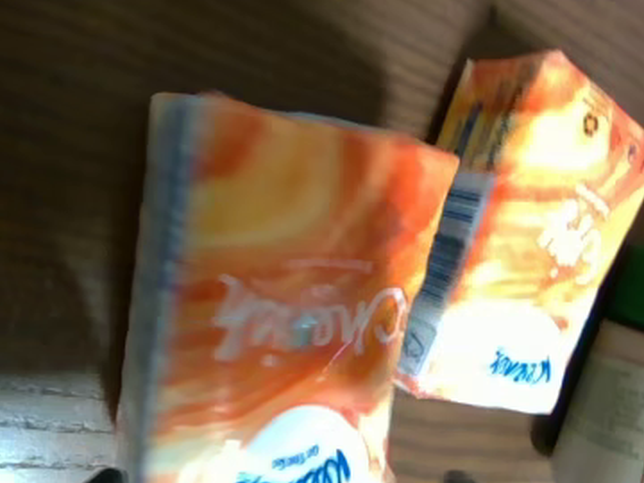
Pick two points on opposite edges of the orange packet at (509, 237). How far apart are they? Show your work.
True size ≈ 7.4 cm
Edges: (438, 398), (582, 72)
Apparent size = √((582 − 438)² + (398 − 72)²) = 356 px
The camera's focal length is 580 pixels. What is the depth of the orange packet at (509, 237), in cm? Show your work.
Distance = focal length × true size / apparent size = 580 × 7.4 / 356 = 12.1 cm
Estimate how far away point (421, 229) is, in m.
0.107
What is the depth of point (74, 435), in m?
0.114
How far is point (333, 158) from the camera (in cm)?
9.3
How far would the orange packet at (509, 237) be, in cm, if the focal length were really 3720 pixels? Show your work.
Distance = focal length × true size / apparent size = 3720 × 7.4 / 356 = 77.3 cm
